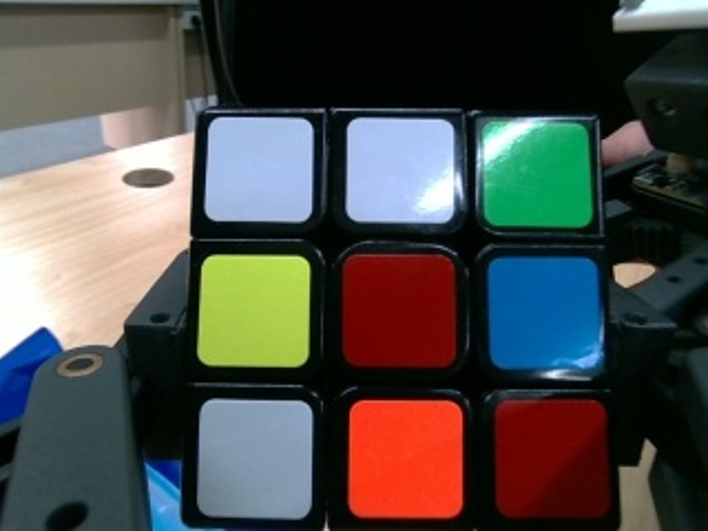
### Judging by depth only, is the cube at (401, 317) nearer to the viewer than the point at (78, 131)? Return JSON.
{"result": true}

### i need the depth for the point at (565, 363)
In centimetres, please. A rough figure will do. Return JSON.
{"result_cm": 7}

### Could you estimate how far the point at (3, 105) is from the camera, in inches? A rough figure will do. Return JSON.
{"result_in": 51}

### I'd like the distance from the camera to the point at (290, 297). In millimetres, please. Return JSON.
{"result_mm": 73}

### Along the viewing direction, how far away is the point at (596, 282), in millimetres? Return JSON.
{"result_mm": 73}

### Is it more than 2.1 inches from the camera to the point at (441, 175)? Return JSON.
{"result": true}

